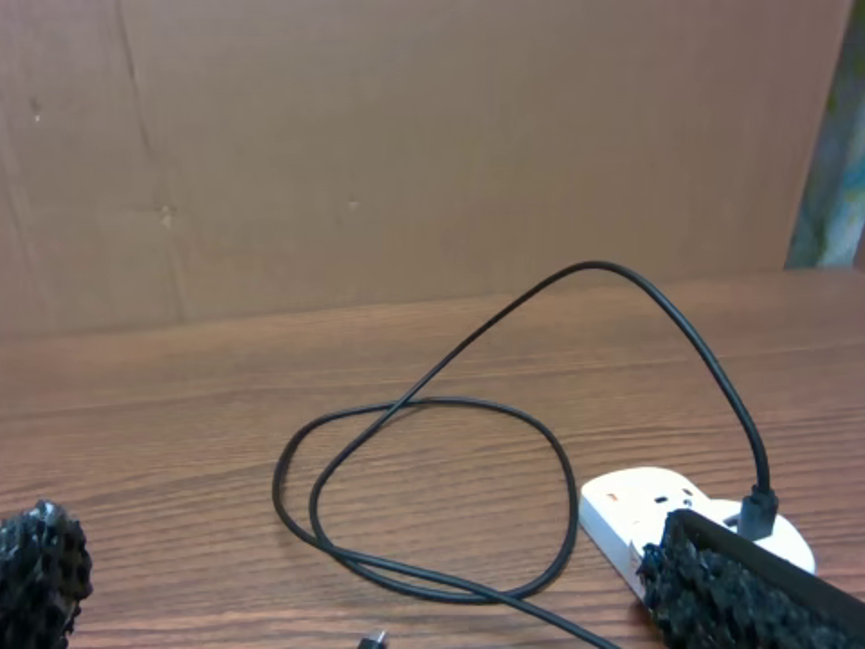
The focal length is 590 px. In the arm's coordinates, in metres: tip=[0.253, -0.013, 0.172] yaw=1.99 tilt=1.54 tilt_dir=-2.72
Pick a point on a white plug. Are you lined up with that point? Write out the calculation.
White plug: at (631, 496)
Spot straight below the gripper: below the image
Offset right in the image ≈ 0.127 m
Offset up in the image ≈ 0.174 m
Image right, in the arm's axes = (cos(yaw), sin(yaw)) = (cos(1.99), sin(1.99)) = (-0.407, 0.913)
Image up, in the arm's axes = (-sin(yaw), cos(yaw)) = (-0.913, -0.407)
Move = offset right × image right + offset up × image up = 0.127 × (-0.407, 0.913) + 0.174 × (-0.913, -0.407) = (-0.211, 0.045) m
Goal = tip + move = (0.253, -0.013) + (-0.211, 0.045) = (0.042, 0.032) m
Length of the move = √((-0.211)² + 0.045²) = 0.216 m
Lined up (within 0.02 m)? 0.216 ≥ 0.02, so no
